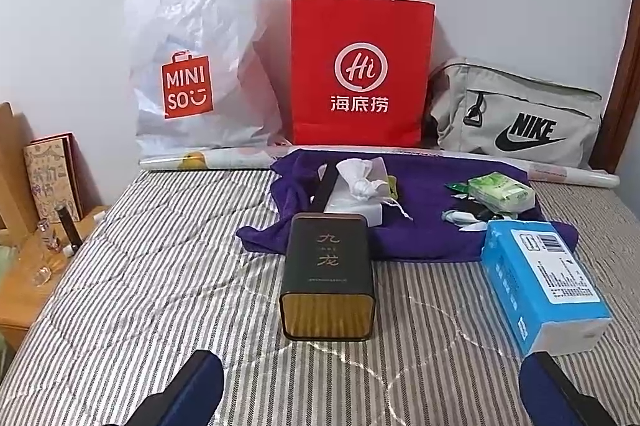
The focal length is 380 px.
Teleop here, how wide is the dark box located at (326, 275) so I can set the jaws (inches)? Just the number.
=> 3.0
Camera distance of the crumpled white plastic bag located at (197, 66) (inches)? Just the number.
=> 19.1
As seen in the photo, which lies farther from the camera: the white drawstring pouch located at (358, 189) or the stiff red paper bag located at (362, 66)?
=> stiff red paper bag
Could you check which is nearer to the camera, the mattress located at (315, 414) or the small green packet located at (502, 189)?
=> mattress
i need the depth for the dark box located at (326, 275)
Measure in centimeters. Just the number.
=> 32.4
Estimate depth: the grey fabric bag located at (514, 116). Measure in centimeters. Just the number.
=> 61.0
